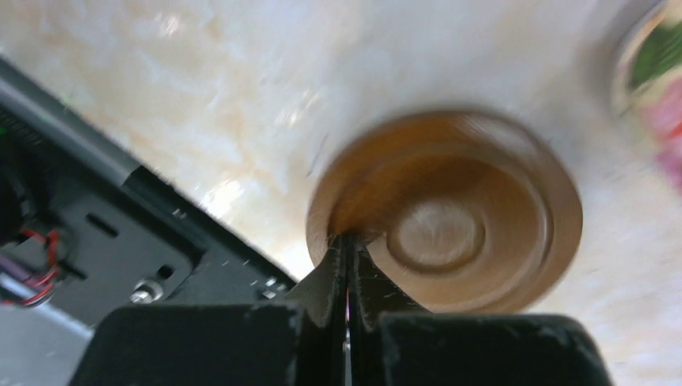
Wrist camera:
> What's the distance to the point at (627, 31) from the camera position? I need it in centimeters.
10.7
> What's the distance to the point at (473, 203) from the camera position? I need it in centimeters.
14.2
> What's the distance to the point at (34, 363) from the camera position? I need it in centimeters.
23.4
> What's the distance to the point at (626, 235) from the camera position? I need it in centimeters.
14.6
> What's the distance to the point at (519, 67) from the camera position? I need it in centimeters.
11.7
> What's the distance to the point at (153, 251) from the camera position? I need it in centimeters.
16.8
